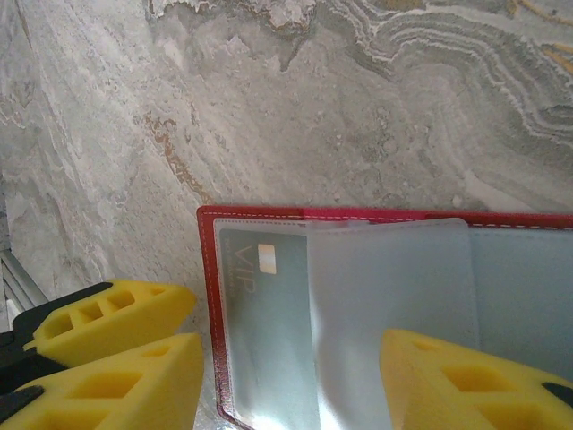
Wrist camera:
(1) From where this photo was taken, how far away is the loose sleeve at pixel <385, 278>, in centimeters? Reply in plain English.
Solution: Relative to the camera, the loose sleeve at pixel <385, 278> sits at a depth of 11.0 cm.
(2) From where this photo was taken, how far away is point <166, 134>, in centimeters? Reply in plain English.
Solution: Relative to the camera, point <166, 134> sits at a depth of 17.5 cm.
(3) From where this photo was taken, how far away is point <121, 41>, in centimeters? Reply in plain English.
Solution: Relative to the camera, point <121, 41> sits at a depth of 18.9 cm.
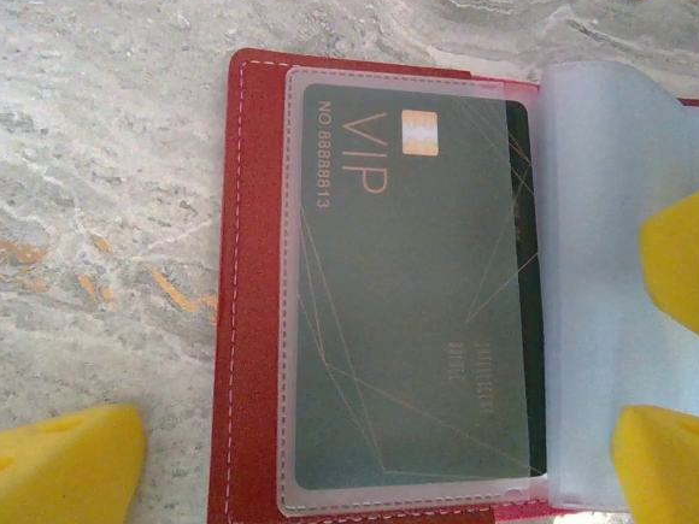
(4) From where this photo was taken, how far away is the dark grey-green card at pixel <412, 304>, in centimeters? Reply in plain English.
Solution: Relative to the camera, the dark grey-green card at pixel <412, 304> sits at a depth of 10.1 cm.
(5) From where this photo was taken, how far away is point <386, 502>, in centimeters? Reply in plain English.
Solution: Relative to the camera, point <386, 502> sits at a depth of 9.4 cm.
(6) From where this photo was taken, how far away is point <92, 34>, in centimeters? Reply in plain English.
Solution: Relative to the camera, point <92, 34> sits at a depth of 11.1 cm.
